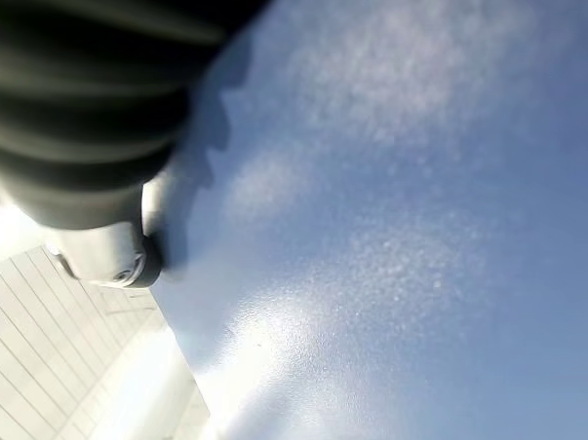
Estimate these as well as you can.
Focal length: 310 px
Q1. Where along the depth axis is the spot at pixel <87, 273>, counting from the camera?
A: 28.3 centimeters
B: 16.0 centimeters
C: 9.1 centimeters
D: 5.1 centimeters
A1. C

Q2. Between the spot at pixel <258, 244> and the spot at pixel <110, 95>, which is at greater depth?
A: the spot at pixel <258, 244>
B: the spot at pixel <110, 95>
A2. A

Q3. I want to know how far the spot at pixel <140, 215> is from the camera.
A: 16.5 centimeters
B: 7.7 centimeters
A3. B

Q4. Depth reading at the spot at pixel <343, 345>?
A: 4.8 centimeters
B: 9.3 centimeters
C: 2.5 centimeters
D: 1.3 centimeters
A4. B

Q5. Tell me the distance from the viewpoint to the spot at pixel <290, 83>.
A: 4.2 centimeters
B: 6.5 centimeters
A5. B

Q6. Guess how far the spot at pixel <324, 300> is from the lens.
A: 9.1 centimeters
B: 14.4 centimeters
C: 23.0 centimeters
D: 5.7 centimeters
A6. A

